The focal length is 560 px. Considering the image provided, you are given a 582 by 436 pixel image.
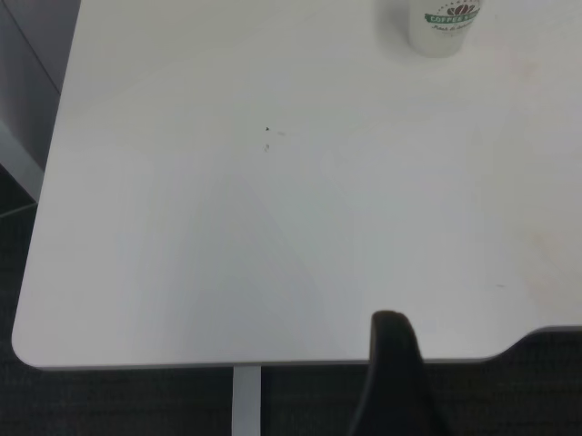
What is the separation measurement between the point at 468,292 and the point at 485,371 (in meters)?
0.81

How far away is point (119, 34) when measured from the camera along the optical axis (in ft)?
2.06

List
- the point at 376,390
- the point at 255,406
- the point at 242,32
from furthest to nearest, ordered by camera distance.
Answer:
the point at 255,406 > the point at 242,32 > the point at 376,390

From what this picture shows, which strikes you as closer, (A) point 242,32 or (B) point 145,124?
(B) point 145,124

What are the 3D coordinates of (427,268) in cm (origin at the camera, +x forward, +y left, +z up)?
(49.7, -11.6, -3.9)

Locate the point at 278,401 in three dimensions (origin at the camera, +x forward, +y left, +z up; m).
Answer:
(1.204, 0.040, -0.383)

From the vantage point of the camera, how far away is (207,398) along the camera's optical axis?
1.21 metres

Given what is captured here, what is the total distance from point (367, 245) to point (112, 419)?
3.032 ft

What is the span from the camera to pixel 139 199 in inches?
21.21

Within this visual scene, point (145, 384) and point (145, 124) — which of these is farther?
point (145, 384)

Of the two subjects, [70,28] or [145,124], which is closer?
[145,124]

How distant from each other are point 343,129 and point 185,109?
16.6 centimetres

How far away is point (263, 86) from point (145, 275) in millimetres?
234

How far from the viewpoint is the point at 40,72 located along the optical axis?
27.31 inches

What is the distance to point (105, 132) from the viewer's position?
0.57 meters

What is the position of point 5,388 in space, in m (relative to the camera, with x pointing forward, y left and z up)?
(1.246, 0.647, -0.364)

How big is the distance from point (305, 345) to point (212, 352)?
79 millimetres

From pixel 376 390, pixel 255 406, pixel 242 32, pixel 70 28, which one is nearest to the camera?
pixel 376 390

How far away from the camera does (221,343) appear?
0.48m

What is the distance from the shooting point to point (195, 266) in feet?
1.66

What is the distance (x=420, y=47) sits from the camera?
595 mm

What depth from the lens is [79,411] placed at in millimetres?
1215

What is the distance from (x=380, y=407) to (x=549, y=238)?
1.533ft
